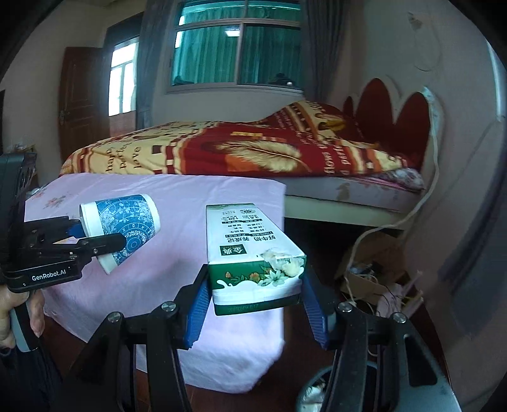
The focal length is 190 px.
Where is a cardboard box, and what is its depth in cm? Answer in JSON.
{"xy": [256, 265], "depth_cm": 9.8}
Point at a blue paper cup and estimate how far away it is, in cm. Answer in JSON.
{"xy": [132, 216], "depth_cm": 17.1}
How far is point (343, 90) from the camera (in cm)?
158.7
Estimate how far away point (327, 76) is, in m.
1.510
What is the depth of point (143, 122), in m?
1.739
